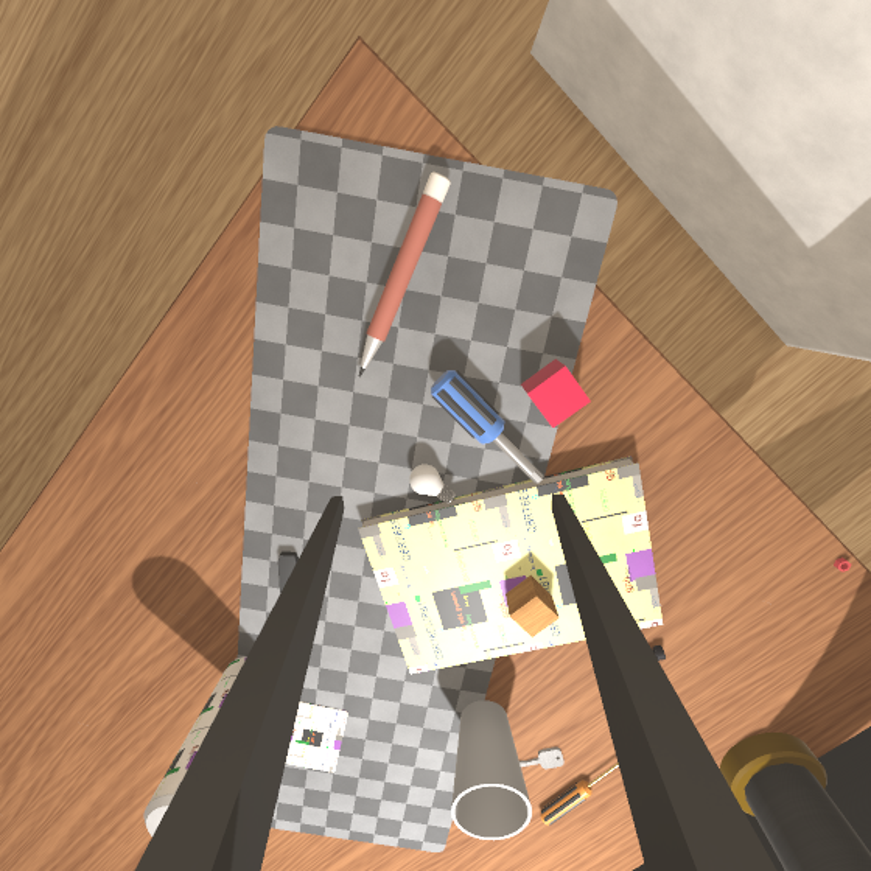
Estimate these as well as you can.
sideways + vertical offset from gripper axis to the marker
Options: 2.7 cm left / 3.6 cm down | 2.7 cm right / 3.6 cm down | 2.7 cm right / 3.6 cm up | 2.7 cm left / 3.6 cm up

2.7 cm left / 3.6 cm up

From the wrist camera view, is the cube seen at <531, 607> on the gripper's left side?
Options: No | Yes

No

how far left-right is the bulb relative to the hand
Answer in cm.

1.0 cm left

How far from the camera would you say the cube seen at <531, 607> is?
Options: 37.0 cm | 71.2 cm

37.0 cm

